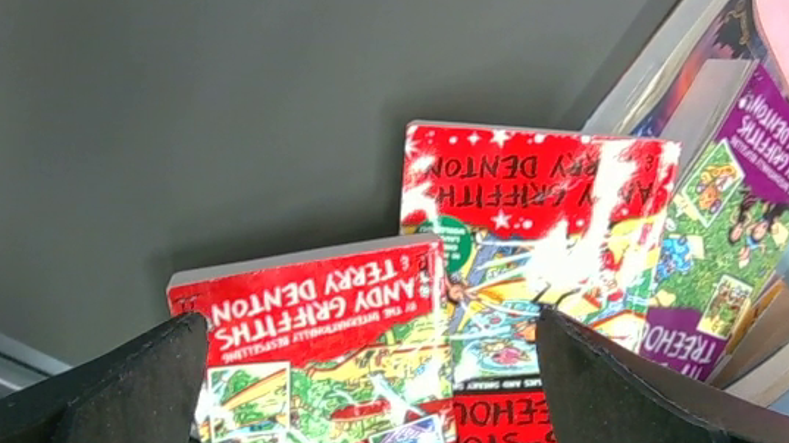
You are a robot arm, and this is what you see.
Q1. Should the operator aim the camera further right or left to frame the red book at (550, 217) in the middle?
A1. right

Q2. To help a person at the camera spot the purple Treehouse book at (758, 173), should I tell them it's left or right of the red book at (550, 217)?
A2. right

